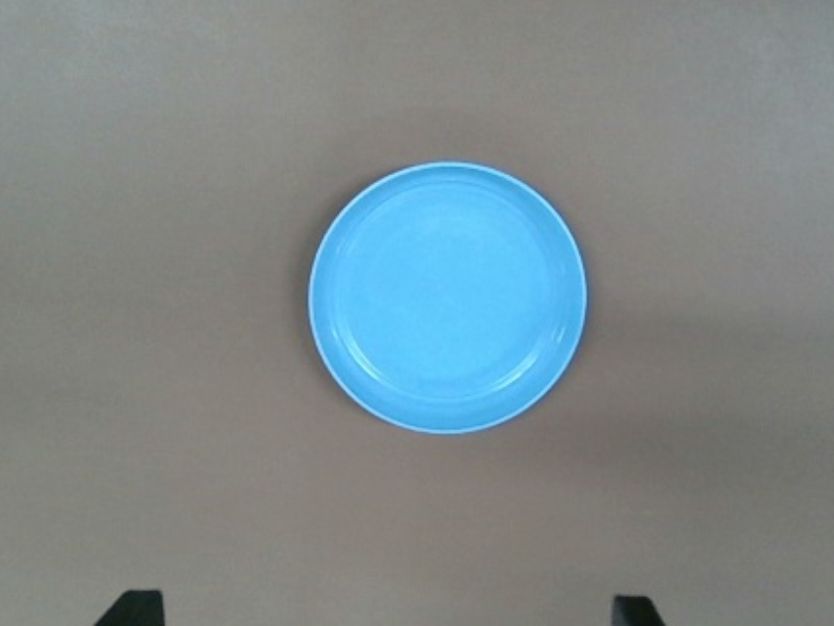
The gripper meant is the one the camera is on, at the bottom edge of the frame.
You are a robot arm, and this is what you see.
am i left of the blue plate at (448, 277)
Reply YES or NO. YES
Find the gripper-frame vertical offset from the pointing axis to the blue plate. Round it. up by 2in
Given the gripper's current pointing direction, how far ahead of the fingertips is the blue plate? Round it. approximately 16in
